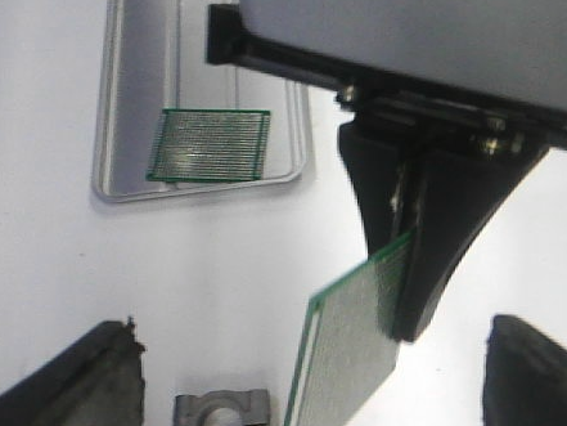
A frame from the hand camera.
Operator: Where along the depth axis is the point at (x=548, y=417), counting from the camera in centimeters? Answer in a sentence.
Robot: The camera depth at the point at (x=548, y=417) is 8.9 centimeters.
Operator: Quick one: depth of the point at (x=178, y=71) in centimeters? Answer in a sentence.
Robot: The point at (x=178, y=71) has a depth from the camera of 47.5 centimeters.
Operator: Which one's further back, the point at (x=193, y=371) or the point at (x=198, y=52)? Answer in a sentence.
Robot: Of the two, the point at (x=193, y=371) and the point at (x=198, y=52), the farther is the point at (x=198, y=52).
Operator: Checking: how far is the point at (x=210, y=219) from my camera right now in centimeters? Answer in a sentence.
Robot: The point at (x=210, y=219) appears at a camera distance of 41.4 centimeters.
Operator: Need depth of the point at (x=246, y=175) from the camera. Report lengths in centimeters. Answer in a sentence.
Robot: The range from the camera to the point at (x=246, y=175) is 42.1 centimeters.
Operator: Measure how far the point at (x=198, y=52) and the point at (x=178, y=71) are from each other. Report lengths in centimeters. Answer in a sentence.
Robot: The distance from the point at (x=198, y=52) to the point at (x=178, y=71) is 2.3 centimeters.
